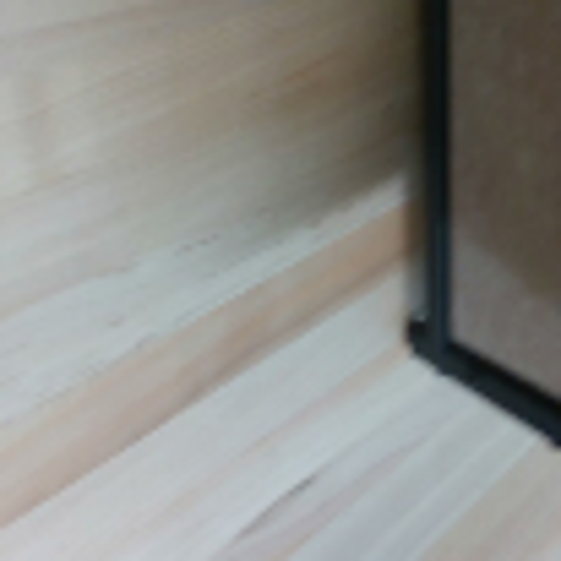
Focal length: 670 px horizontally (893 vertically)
<question>How far does the camera sit from the point at column 313, row 177, in centimetres?</question>
<answer>39.6cm</answer>
<question>please estimate depth for the point at column 460, row 187
In centimetres, please.</question>
<answer>42.5cm</answer>
<question>How far from the camera would you say the point at column 24, row 541 is, in centimetres?</question>
<answer>32.3cm</answer>
<question>How far apart are the point at column 460, row 187 and the point at column 476, row 394 in real space, point to point, in centimetres?</question>
<answer>10.4cm</answer>
<question>Tell which is farther away: the point at column 416, row 509 or the point at column 378, row 160.</question>
<answer>the point at column 416, row 509</answer>
<question>Can you tell how far the point at column 367, row 531 is from the camera, in centimetres?</question>
<answer>48.7cm</answer>
<question>Measure how far the point at column 24, row 541 and the point at column 367, row 531 are from each other. In centimetres, please.</question>
<answer>25.0cm</answer>
